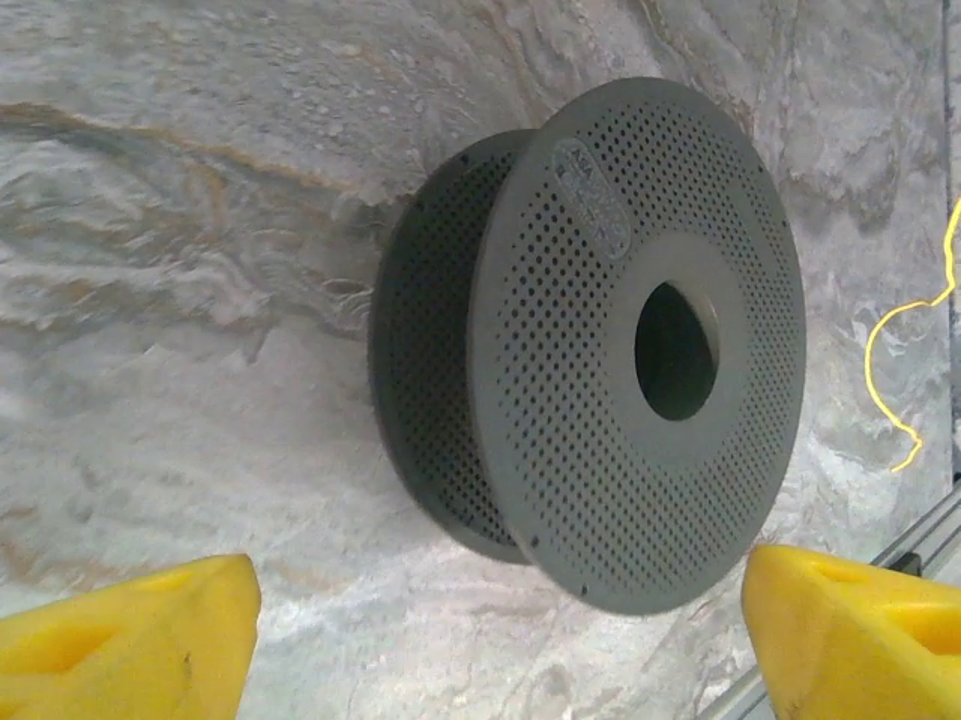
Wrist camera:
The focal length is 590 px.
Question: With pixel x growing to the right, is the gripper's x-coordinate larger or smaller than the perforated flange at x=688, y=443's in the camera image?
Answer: Smaller.

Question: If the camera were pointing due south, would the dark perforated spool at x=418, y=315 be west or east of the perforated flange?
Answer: East.

